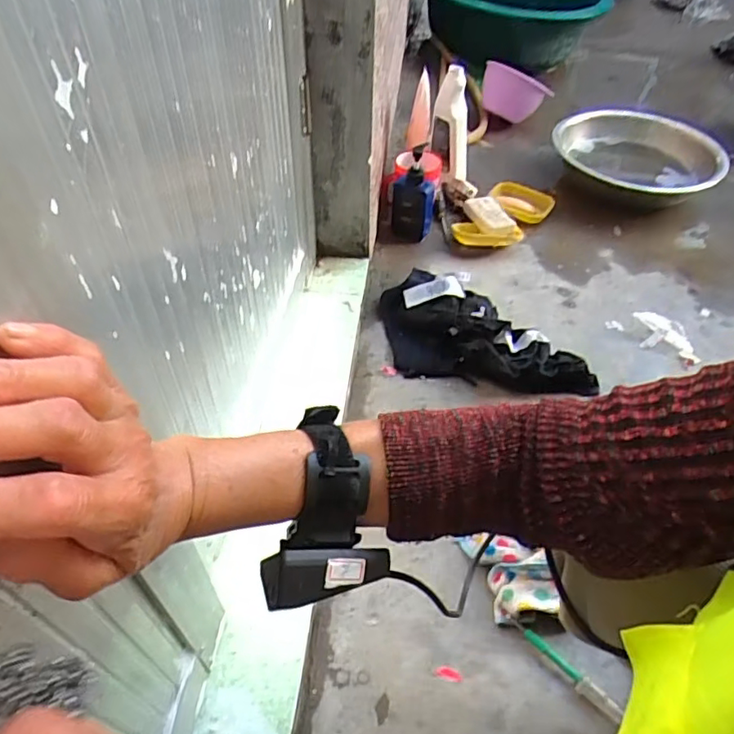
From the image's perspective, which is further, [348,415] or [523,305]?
[523,305]

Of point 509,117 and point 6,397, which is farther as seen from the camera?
point 509,117

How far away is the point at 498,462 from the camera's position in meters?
0.320

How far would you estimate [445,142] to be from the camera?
1.124m

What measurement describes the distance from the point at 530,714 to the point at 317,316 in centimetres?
59.0

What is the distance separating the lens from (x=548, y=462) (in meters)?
0.309

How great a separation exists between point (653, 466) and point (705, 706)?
103 millimetres

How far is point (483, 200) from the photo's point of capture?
1075mm

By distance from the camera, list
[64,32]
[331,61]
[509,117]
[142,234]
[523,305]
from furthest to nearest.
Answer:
[509,117] > [523,305] > [331,61] > [142,234] > [64,32]

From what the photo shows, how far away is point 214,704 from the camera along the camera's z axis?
1.693ft

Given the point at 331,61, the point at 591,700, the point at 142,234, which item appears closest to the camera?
the point at 142,234

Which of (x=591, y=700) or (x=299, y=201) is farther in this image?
(x=299, y=201)

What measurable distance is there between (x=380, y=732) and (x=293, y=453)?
14.85 inches

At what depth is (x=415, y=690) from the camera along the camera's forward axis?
1.825 feet

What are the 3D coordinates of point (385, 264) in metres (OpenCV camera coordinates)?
(0.032, -0.180, 0.995)

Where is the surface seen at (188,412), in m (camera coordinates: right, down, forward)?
(-0.149, 0.038, 0.474)

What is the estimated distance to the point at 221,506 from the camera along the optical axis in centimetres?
28.6

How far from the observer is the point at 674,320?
2.970 feet

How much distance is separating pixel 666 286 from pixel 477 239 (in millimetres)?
334

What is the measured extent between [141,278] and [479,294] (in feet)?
2.189

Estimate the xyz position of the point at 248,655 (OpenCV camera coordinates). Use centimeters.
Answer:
(-11.3, 27.8, 54.5)

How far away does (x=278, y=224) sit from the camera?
0.700m

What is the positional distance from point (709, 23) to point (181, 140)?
2455mm
